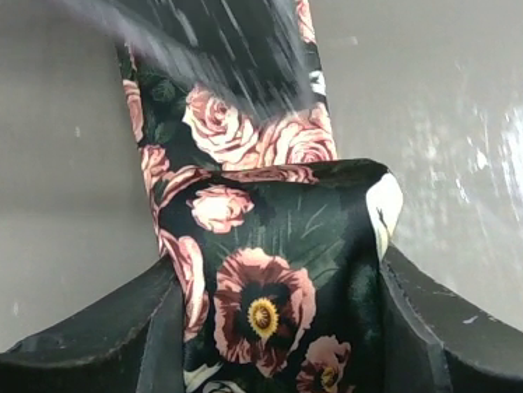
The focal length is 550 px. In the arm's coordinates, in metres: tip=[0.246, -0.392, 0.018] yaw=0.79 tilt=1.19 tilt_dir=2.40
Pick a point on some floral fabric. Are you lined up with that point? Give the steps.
Floral fabric: at (273, 230)
Spot straight below the gripper: (286, 241)
Error right in the picture ≈ 0.001 m
Error up in the picture ≈ -0.004 m
Picture right, in the arm's axes = (cos(yaw), sin(yaw)) = (cos(0.79), sin(0.79)) = (0.704, 0.710)
Picture up, in the arm's axes = (-sin(yaw), cos(yaw)) = (-0.710, 0.704)
Move = error right × picture right + error up × picture up = 0.001 × (0.704, 0.710) + (-0.004) × (-0.710, 0.704) = (0.004, -0.002) m
Goal = tip + move = (0.246, -0.392) + (0.004, -0.002) = (0.250, -0.394) m
Distance to move = √(0.004² + (-0.002)²) = 0.004 m
Lined up (within 0.02 m)? 0.004 < 0.02, so yes
